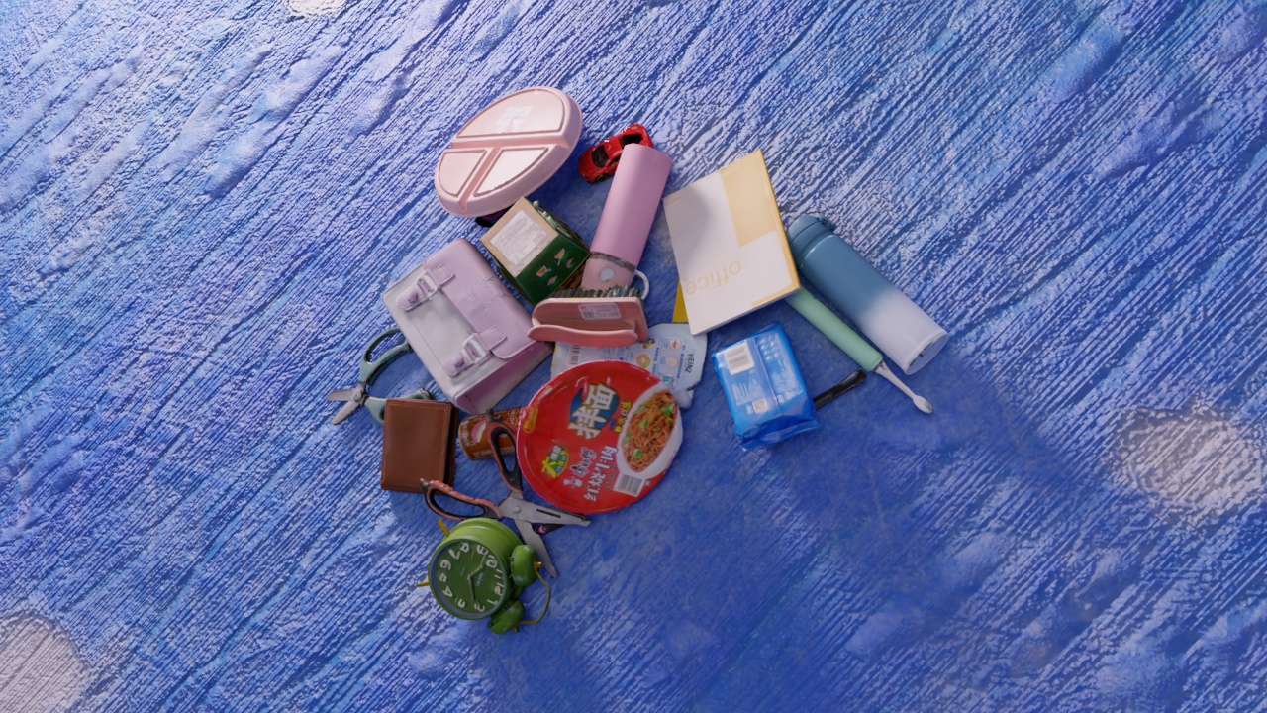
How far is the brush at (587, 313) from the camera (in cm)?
109.6
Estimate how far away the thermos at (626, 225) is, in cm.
114.8
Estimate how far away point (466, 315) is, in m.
1.125
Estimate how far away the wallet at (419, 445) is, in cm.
117.5
